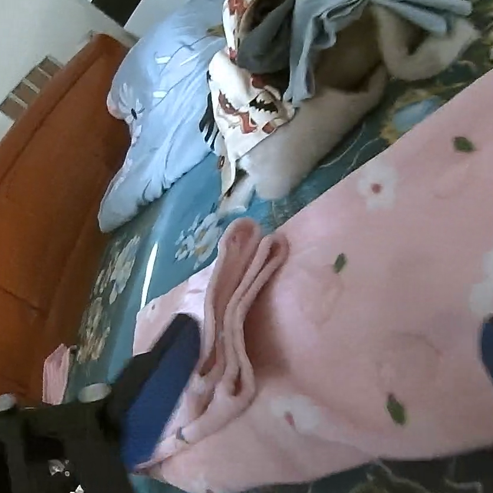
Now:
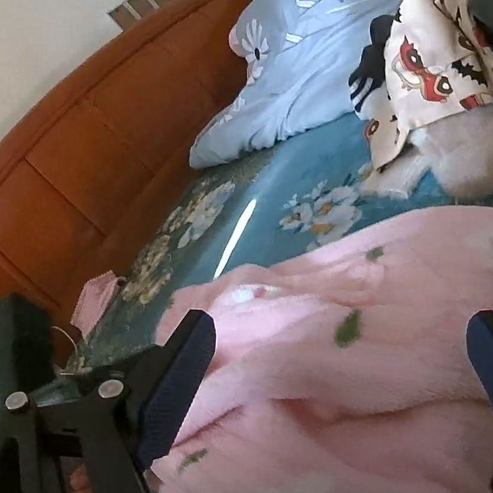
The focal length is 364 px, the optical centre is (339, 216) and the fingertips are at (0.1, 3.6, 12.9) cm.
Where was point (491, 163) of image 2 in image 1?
[282, 169]
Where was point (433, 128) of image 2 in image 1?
[252, 153]
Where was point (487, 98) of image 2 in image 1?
[278, 121]
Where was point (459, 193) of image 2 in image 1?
[272, 196]
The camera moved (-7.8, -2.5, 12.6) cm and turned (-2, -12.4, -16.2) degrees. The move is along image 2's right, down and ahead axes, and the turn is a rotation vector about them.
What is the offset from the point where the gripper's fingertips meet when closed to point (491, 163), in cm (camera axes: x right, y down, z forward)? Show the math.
Match in image 1: (282, 169)
Lens distortion: too large to triangulate
Estimated depth ≈ 26.3 cm
Right of the camera ≈ 11.9 cm
Down from the camera ≈ -4.2 cm
From the fingertips = (right, down, depth) - fingertips = (11.9, -4.2, 26.3) - (0.1, 3.6, 12.9) = (11.8, -7.8, 13.4) cm
Would the fingertips close on that exact spot? no
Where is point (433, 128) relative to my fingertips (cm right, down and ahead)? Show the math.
Match in image 1: (252, 153)
Lens distortion: too large to triangulate
Estimated depth ≈ 34.7 cm
Right of the camera ≈ 9.4 cm
Down from the camera ≈ -8.9 cm
From the fingertips = (right, down, depth) - fingertips = (9.4, -8.9, 34.7) - (0.1, 3.6, 12.9) = (9.3, -12.5, 21.8) cm
Would the fingertips close on that exact spot? no
